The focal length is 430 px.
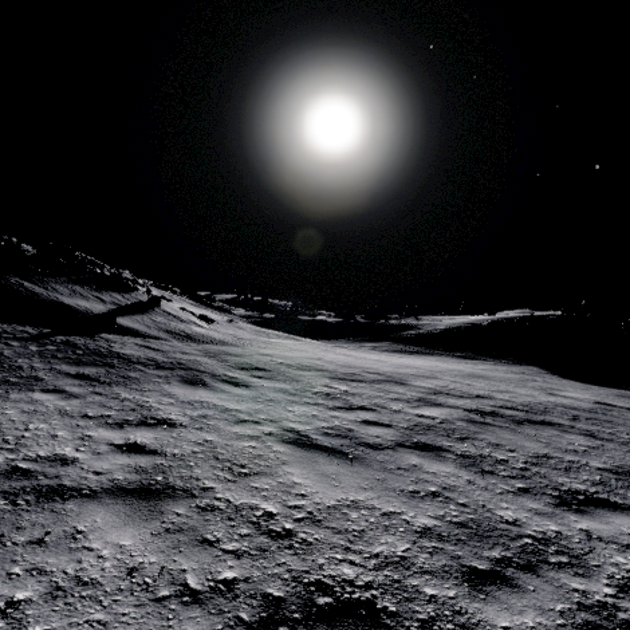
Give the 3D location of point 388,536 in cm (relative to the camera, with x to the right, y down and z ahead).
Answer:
(66, 203, 417)

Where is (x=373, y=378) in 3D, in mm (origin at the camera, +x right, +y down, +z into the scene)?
(1645, 1829, 12620)

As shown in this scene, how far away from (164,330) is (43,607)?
14.5 metres

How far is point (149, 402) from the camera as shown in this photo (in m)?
7.48

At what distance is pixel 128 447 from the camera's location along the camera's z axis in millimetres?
5393

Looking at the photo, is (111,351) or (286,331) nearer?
(111,351)

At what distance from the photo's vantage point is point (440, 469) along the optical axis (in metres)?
6.04

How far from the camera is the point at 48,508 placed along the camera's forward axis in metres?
3.84

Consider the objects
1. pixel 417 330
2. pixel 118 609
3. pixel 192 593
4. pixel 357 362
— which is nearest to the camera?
pixel 118 609

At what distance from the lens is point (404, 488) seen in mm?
5278

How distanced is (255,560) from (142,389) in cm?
568

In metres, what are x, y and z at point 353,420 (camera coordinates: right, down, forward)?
(0.66, 1.88, 7.93)

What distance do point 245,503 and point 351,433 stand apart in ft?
9.74

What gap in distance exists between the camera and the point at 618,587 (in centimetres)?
389

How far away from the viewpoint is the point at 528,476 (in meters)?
6.22

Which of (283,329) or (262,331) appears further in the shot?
(283,329)

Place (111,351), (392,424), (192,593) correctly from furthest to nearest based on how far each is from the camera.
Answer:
(111,351), (392,424), (192,593)

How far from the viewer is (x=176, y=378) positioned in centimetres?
965

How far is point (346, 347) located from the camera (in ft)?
69.7

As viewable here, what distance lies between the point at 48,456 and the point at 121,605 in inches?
103

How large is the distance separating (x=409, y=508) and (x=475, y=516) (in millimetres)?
695

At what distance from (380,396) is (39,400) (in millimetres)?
6885

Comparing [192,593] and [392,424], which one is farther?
[392,424]
